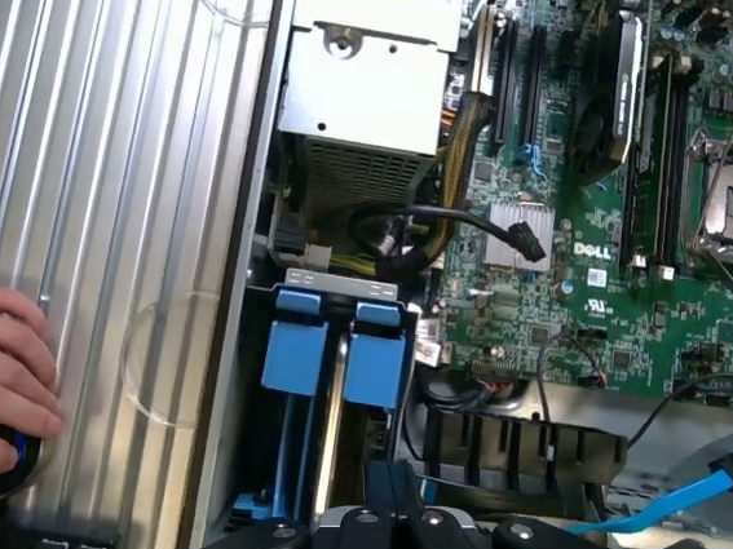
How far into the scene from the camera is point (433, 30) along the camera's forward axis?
0.666 feet

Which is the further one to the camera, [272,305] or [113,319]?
[113,319]

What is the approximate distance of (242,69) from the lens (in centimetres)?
37.3

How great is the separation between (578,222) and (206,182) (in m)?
0.262

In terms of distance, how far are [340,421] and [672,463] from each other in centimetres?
28.3

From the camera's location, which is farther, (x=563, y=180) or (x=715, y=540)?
(x=563, y=180)

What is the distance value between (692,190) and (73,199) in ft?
1.434

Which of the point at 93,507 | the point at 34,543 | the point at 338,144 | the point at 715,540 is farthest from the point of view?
the point at 93,507

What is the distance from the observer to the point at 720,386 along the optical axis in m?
0.349

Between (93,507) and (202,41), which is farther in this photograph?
(202,41)

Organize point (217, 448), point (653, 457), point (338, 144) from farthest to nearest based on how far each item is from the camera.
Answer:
point (653, 457)
point (338, 144)
point (217, 448)

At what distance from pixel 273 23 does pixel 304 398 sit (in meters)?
0.151

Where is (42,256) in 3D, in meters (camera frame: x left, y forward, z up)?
(0.226, 0.345, 0.013)

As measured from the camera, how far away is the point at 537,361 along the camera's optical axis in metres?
0.341

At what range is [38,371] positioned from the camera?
0.312 m

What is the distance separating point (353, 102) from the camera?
198 millimetres

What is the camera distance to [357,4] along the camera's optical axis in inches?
7.92

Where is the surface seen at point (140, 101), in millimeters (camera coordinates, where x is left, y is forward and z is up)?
(164, 364, 126)

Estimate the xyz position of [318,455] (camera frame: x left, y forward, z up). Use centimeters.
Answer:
(1.9, 20.1, -7.3)

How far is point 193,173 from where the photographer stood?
36.1cm

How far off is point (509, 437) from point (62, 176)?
34.0 centimetres

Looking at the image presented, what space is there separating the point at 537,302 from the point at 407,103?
0.196m

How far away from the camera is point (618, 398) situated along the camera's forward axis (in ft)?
1.172
